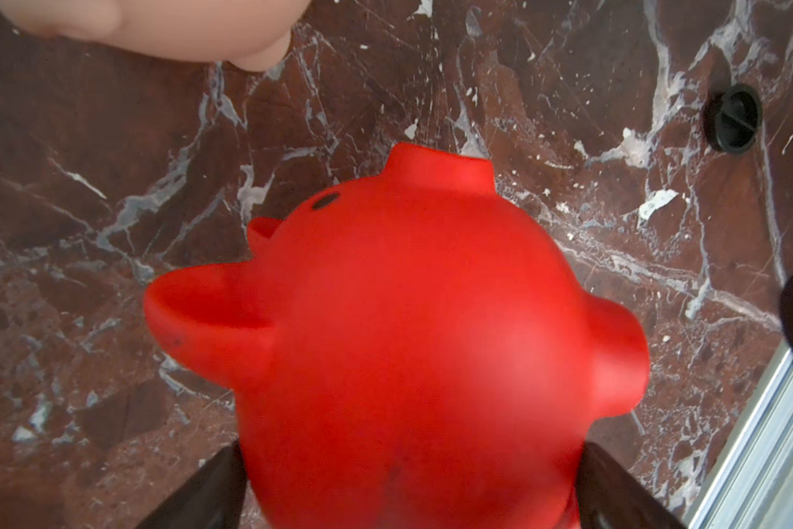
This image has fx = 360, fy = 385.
Input: Someone wants to drag the red piggy bank at (419,357) to the peach-tan plastic piggy bank at (193,2). Do they drag it right or left in the picture?
Output: Left.
Input: Would the gripper fingertips undershoot the peach-tan plastic piggy bank at (193,2) given a forward move of 0.01 m?
Output: Yes.
Input: Which direction on screen, down or up, brings the red piggy bank at (419,357) to the peach-tan plastic piggy bank at (193,2)?
Output: Up.
